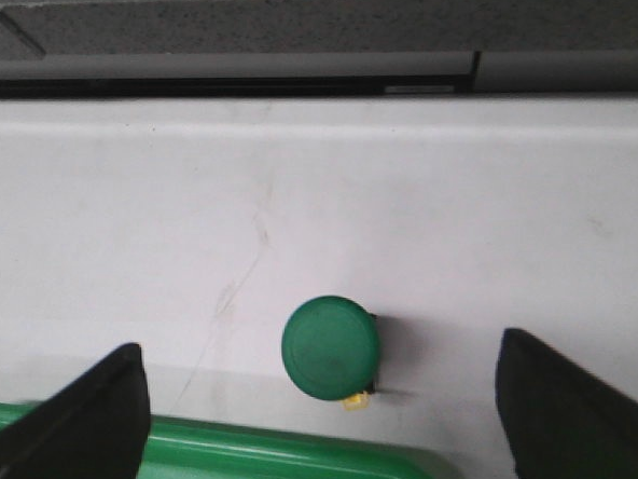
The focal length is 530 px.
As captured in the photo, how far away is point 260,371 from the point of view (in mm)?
275

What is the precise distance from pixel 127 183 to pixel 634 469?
0.30 m

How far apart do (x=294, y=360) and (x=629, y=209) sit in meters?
0.19

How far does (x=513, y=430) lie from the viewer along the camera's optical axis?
0.11 m

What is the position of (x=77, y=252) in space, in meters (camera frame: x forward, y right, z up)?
(0.311, -0.141, -0.008)

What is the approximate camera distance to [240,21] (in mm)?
236

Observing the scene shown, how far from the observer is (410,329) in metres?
0.27

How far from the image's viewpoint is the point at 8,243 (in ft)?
1.05

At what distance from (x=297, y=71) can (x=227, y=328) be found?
150 mm

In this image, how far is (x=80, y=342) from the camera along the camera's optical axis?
29.6cm

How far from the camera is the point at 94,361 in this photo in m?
0.29

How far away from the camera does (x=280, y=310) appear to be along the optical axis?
284 mm

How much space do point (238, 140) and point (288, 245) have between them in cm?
7.2

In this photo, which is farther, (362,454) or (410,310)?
(410,310)

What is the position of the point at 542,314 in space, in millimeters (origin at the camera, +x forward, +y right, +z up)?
(266, 111, -37)

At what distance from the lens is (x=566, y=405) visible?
0.09 meters

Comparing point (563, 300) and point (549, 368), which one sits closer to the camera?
point (549, 368)

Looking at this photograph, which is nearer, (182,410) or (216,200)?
(182,410)

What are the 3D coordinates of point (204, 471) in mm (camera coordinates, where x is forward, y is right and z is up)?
(264, -56, -114)

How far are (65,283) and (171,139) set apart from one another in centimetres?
10.4

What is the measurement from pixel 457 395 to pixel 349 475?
0.215 feet

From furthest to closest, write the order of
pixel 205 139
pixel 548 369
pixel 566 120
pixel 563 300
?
1. pixel 205 139
2. pixel 566 120
3. pixel 563 300
4. pixel 548 369

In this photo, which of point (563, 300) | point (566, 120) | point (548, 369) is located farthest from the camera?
point (566, 120)
